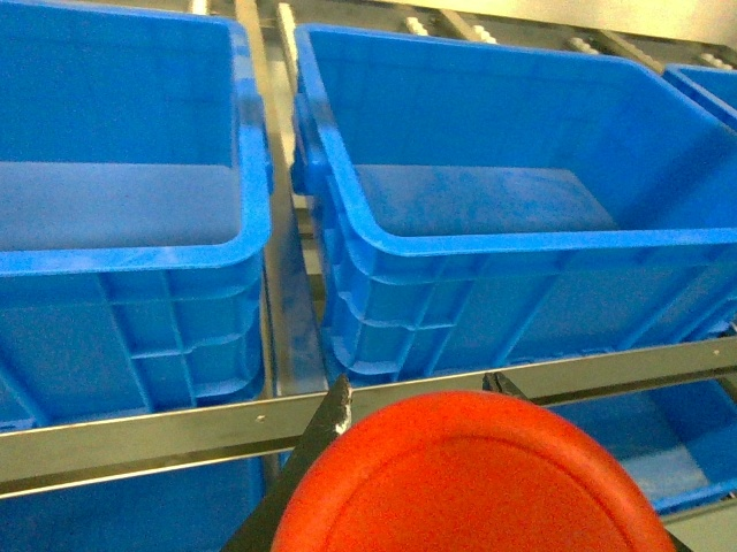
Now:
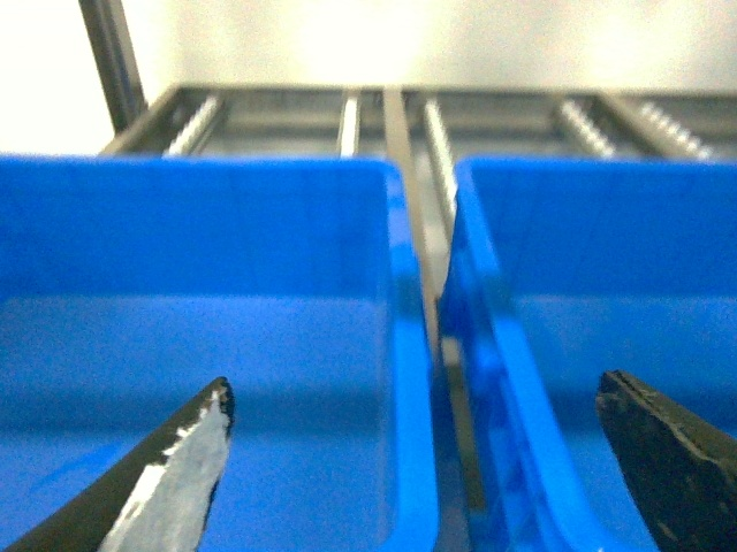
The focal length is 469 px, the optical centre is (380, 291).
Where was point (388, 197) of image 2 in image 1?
[233, 46]
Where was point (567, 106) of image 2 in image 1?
[412, 18]
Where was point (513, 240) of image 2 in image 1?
[350, 108]
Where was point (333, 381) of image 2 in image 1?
[195, 229]
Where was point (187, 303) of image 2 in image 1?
[33, 167]
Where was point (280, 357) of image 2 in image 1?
[141, 212]
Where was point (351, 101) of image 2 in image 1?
out of view
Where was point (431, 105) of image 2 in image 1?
[284, 4]
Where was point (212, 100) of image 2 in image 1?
out of view
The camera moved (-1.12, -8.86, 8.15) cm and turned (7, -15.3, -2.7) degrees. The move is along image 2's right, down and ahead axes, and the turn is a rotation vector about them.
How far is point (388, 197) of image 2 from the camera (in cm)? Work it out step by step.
In image 1: (233, 46)
Lens distortion: small
Corrected for the turn = (233, 46) rotated by (-7, 15.3, 2.7) degrees = (376, 120)
Disparity in y = 120 - 197 = -77 px
Pixels from centre = 120 - 291 = -171 px
Depth = (focal length * move down - pixels from centre * move ahead) / disparity = (469 * (-8.86) - (-171) * 8.15) / (-77) = (-4155.34 - (-1393.65)) / (-77) = -2761.69 / (-77) = 35.9 cm
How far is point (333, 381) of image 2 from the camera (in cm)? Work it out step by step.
In image 1: (195, 229)
Lens distortion: small
Corrected for the turn = (195, 229) rotated by (-7, 15.3, 2.7) degrees = (331, 284)
Disparity in y = 284 - 381 = -97 px
Pixels from centre = 284 - 291 = -7 px
Depth = (focal length * move down - pixels from centre * move ahead) / disparity = (469 * (-8.86) - (-7) * 8.15) / (-97) = (-4155.34 - (-57.05)) / (-97) = -4098.29 / (-97) = 42.3 cm
